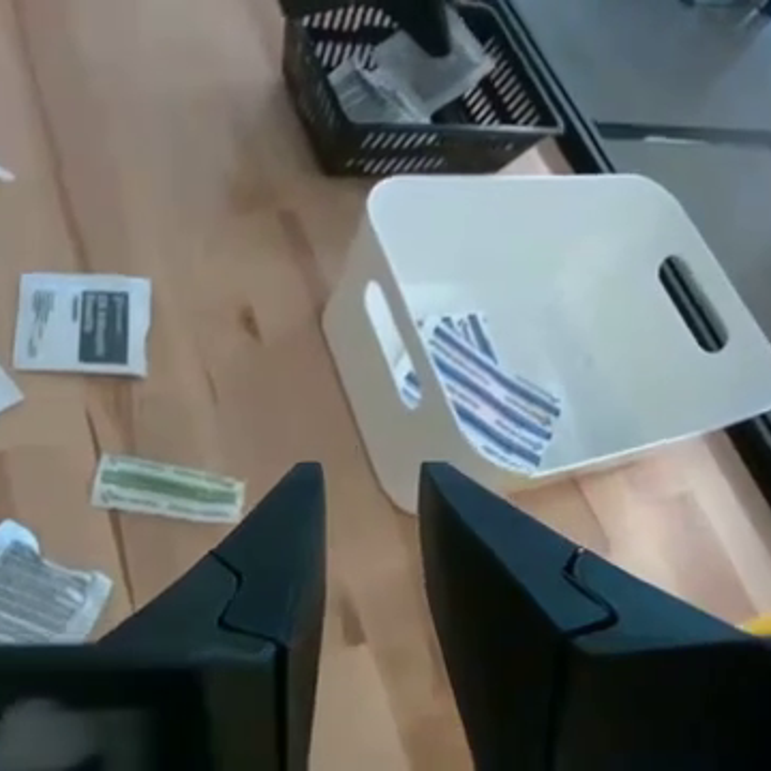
Prompt: Sideways move to line up with the narrow yellow-green strip @ (165,487), please.
Response: Approximately 0.073 m to the left.

Prompt: How far forward until the jaws are level with the narrow yellow-green strip @ (165,487)?
Response: Approximately 0.156 m.

